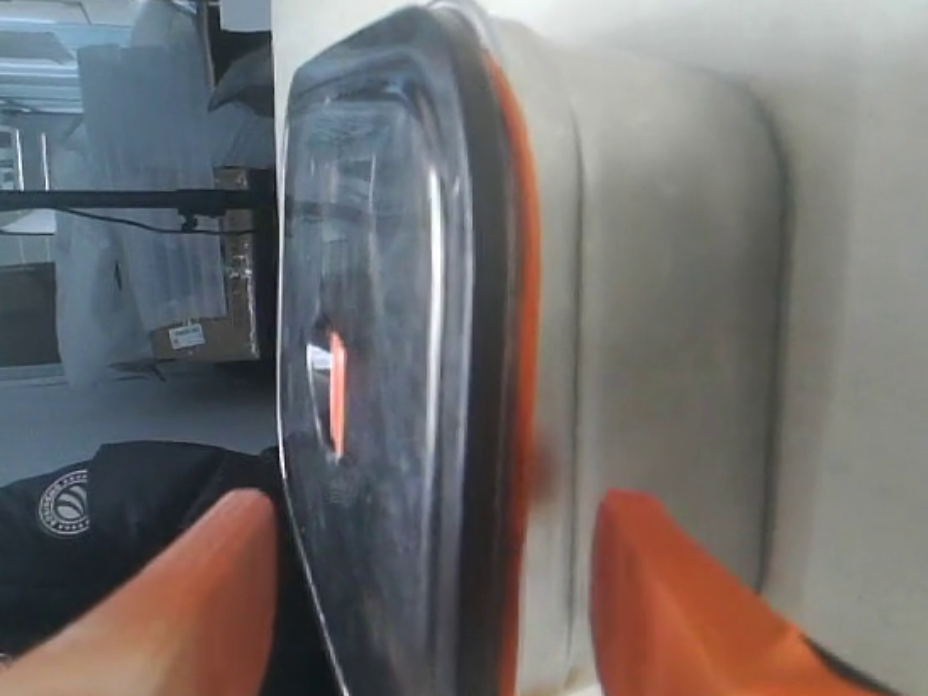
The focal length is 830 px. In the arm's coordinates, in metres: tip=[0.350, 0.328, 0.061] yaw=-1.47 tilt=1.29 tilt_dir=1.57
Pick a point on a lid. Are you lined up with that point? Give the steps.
Lid: pixel (398, 297)
Going straight down, the gripper lands at: (486, 545)
Offset right in the image: about -0.034 m
Offset up in the image: about 0.031 m
Image right, in the arm's axes = (cos(yaw), sin(yaw)) = (cos(-1.47), sin(-1.47)) = (0.101, -0.995)
Image up, in the arm's axes = (-sin(yaw), cos(yaw)) = (0.995, 0.101)
Move = offset right * image right + offset up * image up = -0.034 * (0.101, -0.995) + 0.031 * (0.995, 0.101) = (0.027, 0.037) m
New position = tip + move = (0.350, 0.328) + (0.027, 0.037) = (0.377, 0.365) m
Distance to move = sqrt(0.027^2 + 0.037^2) = 0.046 m
Lined up (within 0.02 m)? 0.046 >= 0.02, so no
